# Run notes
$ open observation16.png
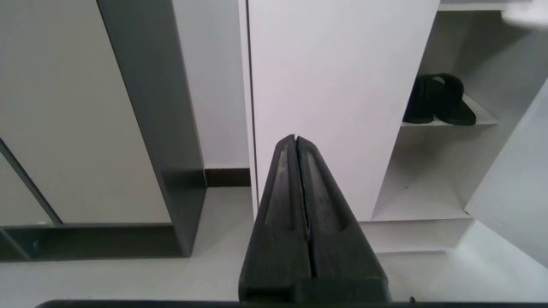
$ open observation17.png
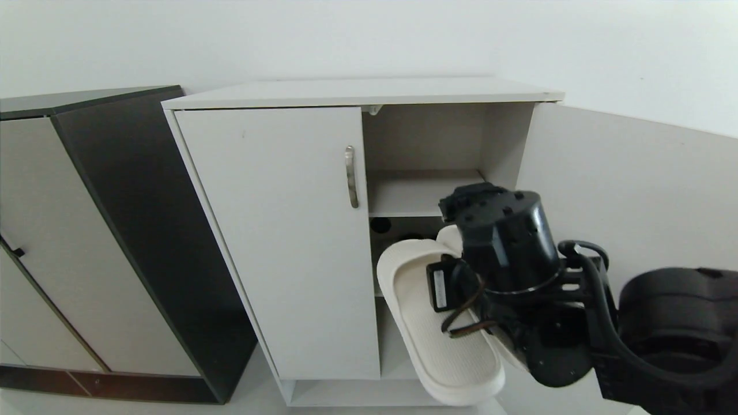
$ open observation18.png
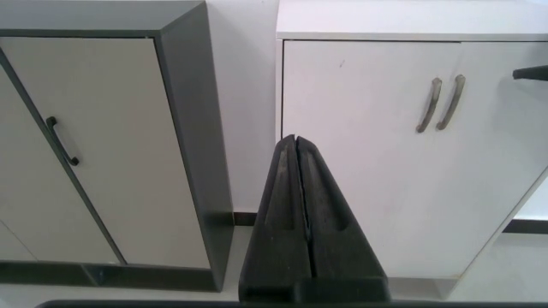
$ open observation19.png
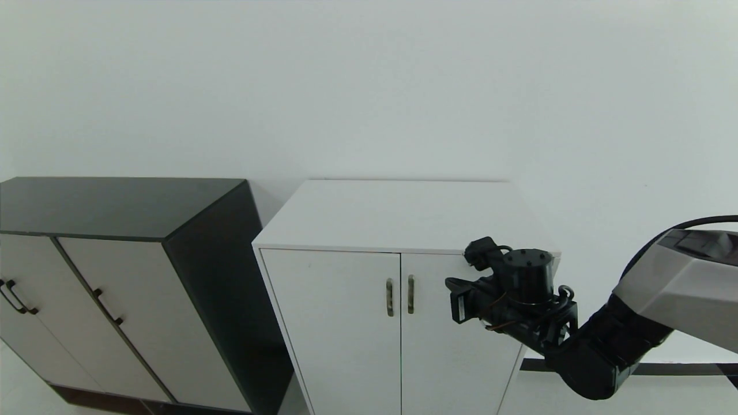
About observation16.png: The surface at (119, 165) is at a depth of 52.2 cm.
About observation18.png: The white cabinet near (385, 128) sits 47.5 cm from the camera.
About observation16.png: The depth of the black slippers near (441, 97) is 60.0 cm.
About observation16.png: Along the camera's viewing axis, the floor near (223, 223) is 80.5 cm out.
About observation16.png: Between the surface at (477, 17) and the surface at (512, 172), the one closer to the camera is the surface at (512, 172).
